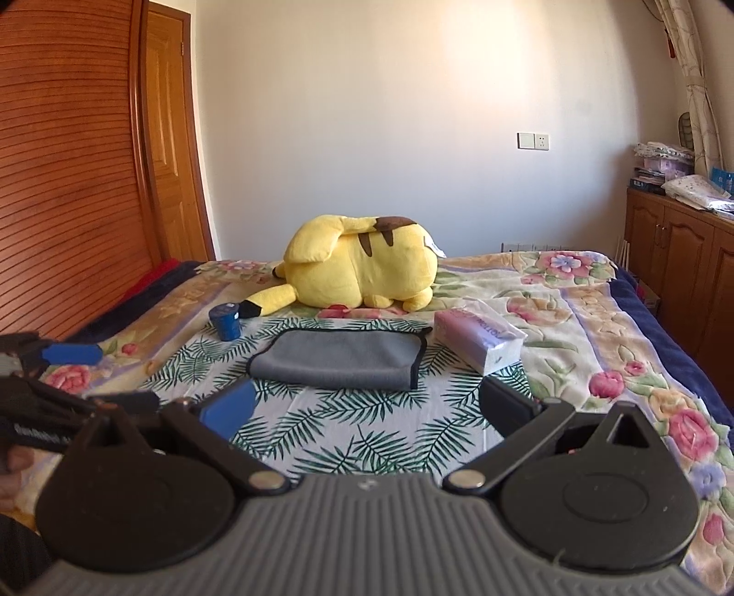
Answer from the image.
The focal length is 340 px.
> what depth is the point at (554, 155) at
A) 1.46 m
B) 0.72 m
A
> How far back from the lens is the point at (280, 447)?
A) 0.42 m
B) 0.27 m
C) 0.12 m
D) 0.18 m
A
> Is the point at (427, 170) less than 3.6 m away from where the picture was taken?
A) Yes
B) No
A
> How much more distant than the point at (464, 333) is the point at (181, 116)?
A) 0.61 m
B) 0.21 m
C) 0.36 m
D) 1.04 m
D
